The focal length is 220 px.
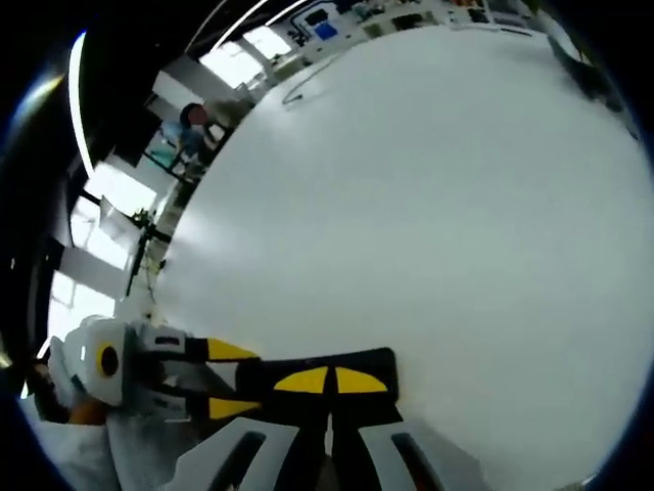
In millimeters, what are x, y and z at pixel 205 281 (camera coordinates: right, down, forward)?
(-205, 30, 321)

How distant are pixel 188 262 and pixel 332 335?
16.39 inches

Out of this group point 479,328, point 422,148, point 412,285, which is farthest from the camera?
point 422,148

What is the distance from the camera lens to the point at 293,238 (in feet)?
0.755

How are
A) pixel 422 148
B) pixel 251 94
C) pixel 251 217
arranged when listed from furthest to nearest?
pixel 251 94 > pixel 251 217 > pixel 422 148

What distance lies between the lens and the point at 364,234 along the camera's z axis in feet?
0.593

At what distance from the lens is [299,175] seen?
0.913 ft

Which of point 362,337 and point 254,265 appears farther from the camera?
point 254,265

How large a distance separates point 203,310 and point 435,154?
36.5cm

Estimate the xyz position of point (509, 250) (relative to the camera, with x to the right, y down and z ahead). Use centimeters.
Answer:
(12.2, -0.9, 10.8)

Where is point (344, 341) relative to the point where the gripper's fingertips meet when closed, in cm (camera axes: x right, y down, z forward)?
(0.1, 0.2, 2.6)

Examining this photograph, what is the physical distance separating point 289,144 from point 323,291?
300mm

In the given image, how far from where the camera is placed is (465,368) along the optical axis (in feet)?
0.328

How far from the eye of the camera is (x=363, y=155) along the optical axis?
222 mm

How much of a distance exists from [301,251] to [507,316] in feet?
0.611

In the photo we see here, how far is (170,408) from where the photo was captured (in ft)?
0.332

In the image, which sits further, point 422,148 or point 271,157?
point 271,157

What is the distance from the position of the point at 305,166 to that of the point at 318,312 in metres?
0.208

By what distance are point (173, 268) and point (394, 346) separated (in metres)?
0.603

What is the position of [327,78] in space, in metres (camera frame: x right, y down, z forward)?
(-0.002, -0.528, 0.449)

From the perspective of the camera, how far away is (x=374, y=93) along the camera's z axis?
274mm

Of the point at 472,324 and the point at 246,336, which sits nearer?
the point at 472,324

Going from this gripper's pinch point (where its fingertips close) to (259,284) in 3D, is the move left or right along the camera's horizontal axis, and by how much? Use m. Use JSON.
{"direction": "left", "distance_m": 0.089}

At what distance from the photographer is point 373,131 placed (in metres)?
0.231

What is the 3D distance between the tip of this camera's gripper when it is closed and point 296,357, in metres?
0.062

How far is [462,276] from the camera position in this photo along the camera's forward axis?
0.123 metres

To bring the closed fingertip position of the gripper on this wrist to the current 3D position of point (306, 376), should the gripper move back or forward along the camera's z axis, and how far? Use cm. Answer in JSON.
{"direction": "back", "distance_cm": 4.4}
